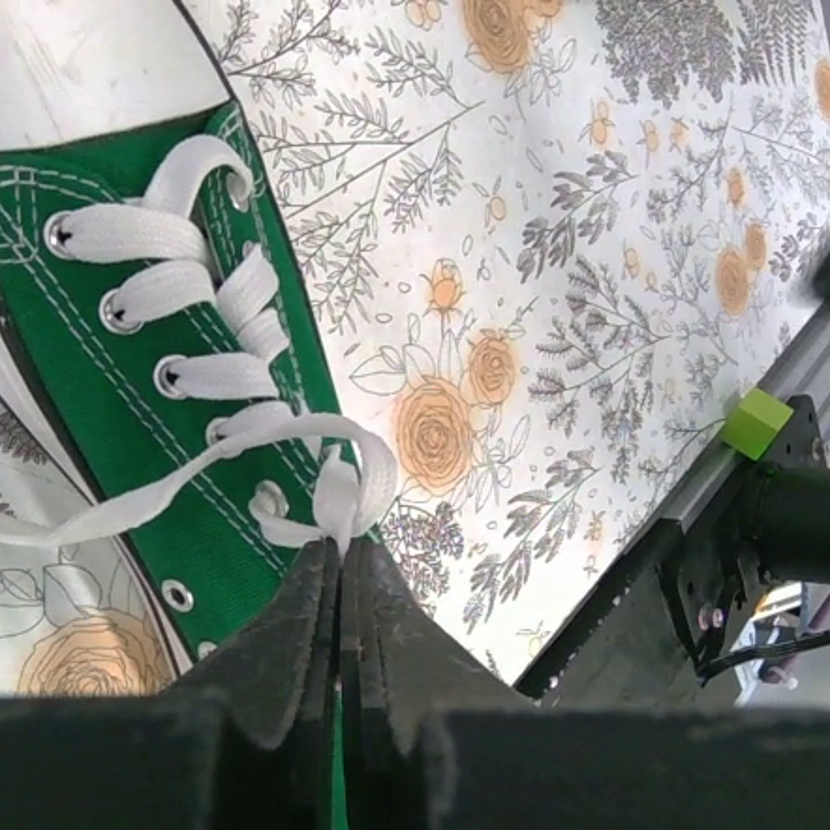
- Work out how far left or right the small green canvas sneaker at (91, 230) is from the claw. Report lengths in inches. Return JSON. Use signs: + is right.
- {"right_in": -2.0}
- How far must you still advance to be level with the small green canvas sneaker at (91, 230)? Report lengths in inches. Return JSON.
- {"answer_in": 2.2}
